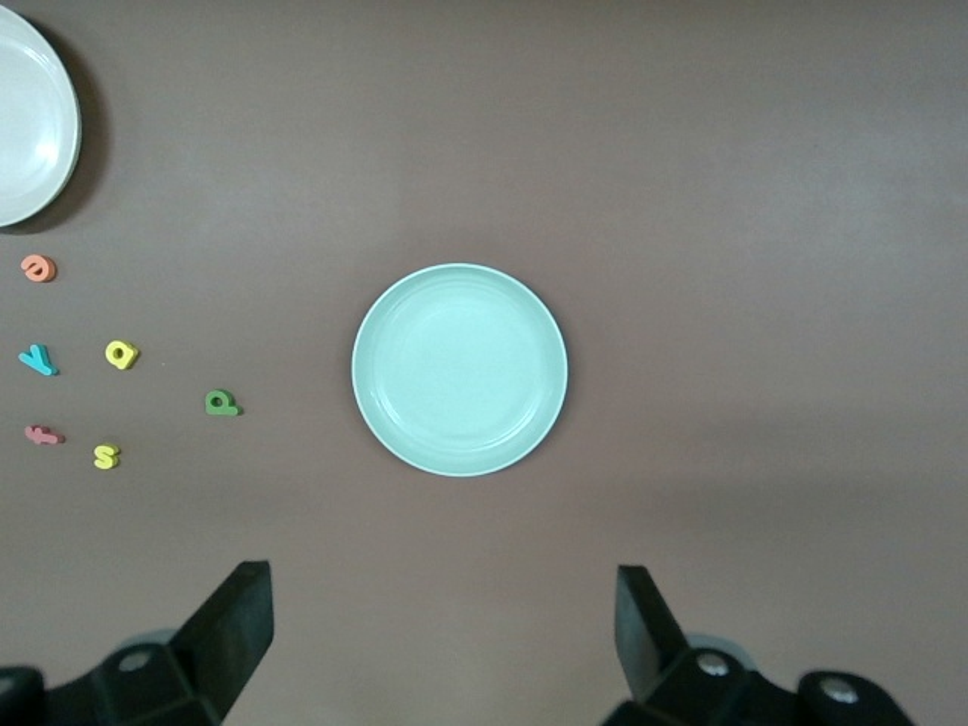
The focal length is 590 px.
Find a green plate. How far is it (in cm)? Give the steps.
Pixel: (459, 351)
Endpoints: (353, 369), (566, 369)
Span in the image = 566 − 353 = 213 px
Actual span ≈ 19.7 cm
Depth = focal length × actual span / span in the image = 590 × 19.7 / 213 = 54.6 cm
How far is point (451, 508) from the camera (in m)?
0.582
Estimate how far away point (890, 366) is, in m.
0.543
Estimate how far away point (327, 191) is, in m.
0.544
